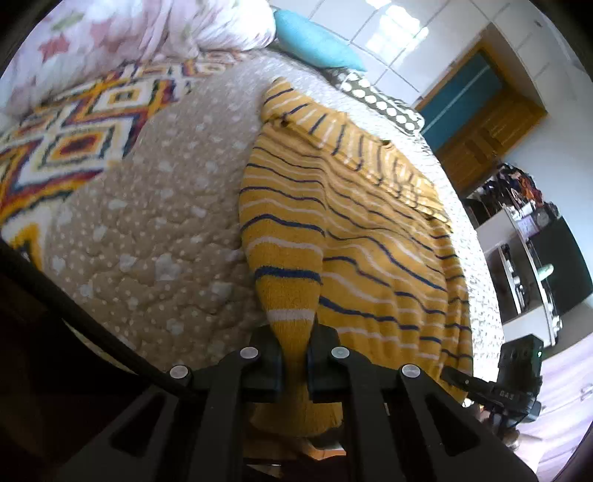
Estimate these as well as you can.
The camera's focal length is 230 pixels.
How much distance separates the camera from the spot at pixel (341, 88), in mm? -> About 661 mm
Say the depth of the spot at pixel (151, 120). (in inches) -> About 7.6 in
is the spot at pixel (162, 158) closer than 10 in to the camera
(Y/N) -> Y
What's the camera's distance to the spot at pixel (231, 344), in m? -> About 0.135 m
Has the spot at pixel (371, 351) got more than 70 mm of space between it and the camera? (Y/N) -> Y
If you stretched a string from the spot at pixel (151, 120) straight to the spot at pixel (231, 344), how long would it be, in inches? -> About 9.9 in
